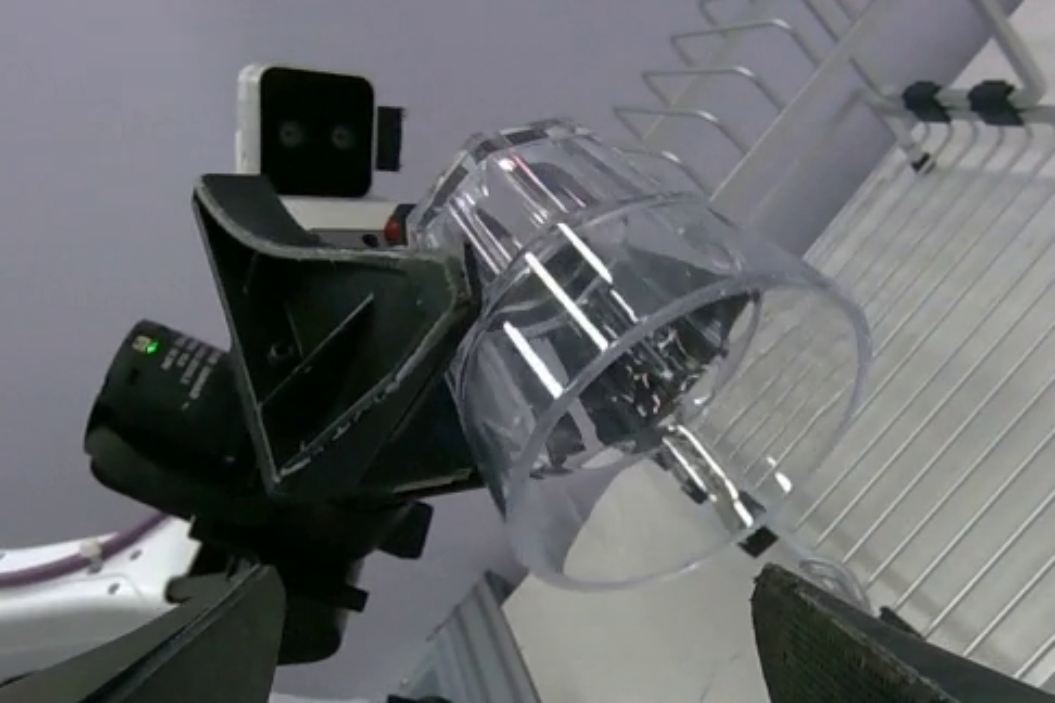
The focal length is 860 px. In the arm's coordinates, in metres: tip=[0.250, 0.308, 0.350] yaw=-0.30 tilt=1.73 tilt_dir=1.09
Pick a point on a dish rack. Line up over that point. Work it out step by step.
Dish rack: at (1003, 500)
Going straight down, the gripper lands: below the picture
Error right in the picture ~ 0.045 m
Error up in the picture ~ 0.254 m
Picture right, in the arm's axes = (cos(yaw), sin(yaw)) = (cos(-0.30), sin(-0.30)) = (0.955, -0.296)
Picture up, in the arm's axes = (-sin(yaw), cos(yaw)) = (0.296, 0.955)
Move = error right * picture right + error up * picture up = 0.045 * (0.955, -0.296) + 0.254 * (0.296, 0.955) = (0.118, 0.229) m
Goal = tip + move = (0.250, 0.308) + (0.118, 0.229) = (0.368, 0.537) m
Length of the move = sqrt(0.118**2 + 0.229**2) = 0.258 m
Lined up before moving (within 0.02 m)? 0.258 >= 0.02, so no
